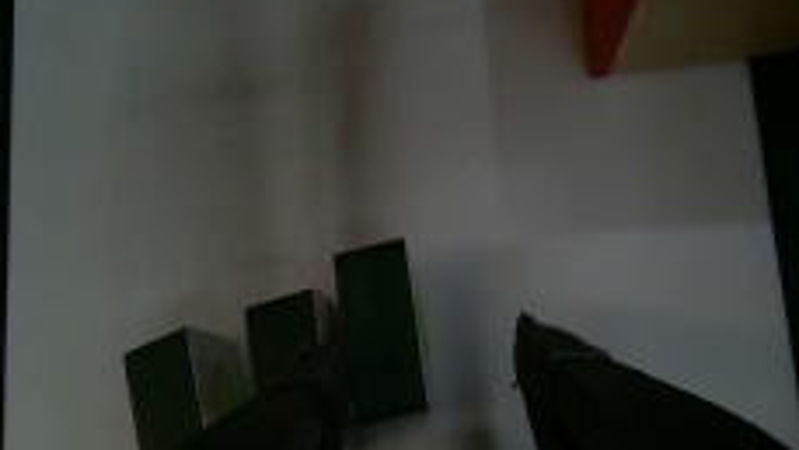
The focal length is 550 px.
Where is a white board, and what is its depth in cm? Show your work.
Pixel: (378, 158)
Edge pixels: (12, 289), (779, 289)
Span in the image = 779 - 12 = 767 px
Actual span ≈ 27.0 cm
Depth = focal length × actual span / span in the image = 550 × 27.0 / 767 = 19.4 cm
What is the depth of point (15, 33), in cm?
21.2
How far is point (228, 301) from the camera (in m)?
0.193
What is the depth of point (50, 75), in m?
0.209
